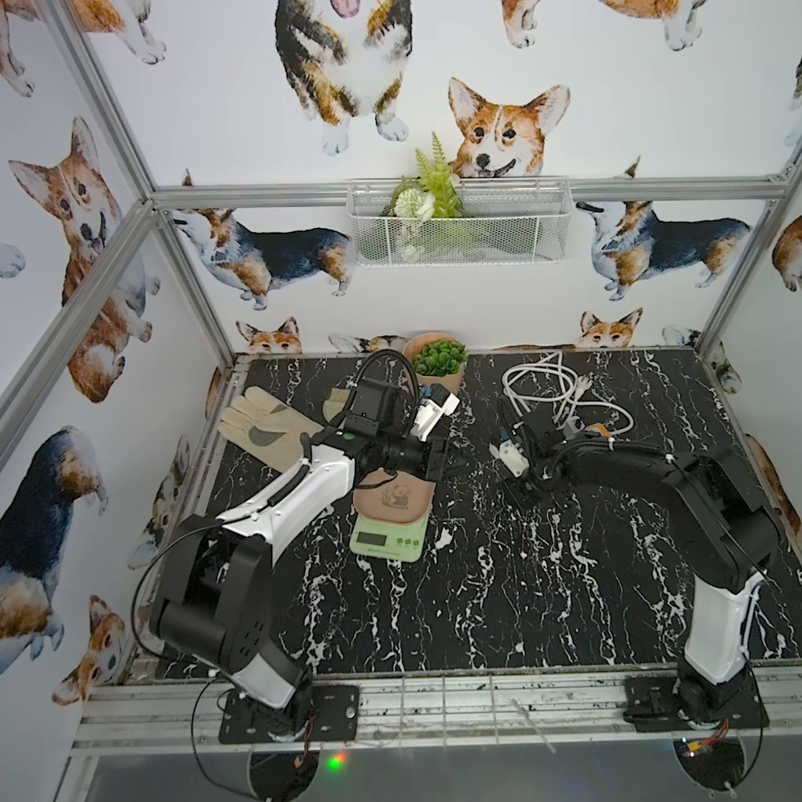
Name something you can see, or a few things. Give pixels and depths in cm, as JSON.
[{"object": "green electronic scale", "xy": [370, 538], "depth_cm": 92.0}, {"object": "pink pot with green plant", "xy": [435, 357], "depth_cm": 104.4}, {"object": "white power strip cable", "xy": [547, 390], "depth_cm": 117.3}, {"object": "beige work glove", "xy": [260, 424], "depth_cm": 109.0}, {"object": "pink square bowl", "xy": [388, 495], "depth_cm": 95.2}, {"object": "artificial fern with flower", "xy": [432, 194], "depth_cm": 83.4}]
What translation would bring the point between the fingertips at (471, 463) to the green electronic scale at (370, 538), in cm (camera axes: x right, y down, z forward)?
-18.1, 15.0, 9.9
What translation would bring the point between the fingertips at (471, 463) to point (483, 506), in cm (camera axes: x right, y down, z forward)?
2.9, 10.4, 15.3
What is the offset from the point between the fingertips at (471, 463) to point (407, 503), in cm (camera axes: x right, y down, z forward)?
-11.5, 9.1, 12.4
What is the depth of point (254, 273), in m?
1.096
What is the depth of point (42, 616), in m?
0.681
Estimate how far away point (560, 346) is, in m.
1.292
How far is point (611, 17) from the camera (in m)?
0.763
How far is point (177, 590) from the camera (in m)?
0.460
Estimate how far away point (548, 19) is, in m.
0.764
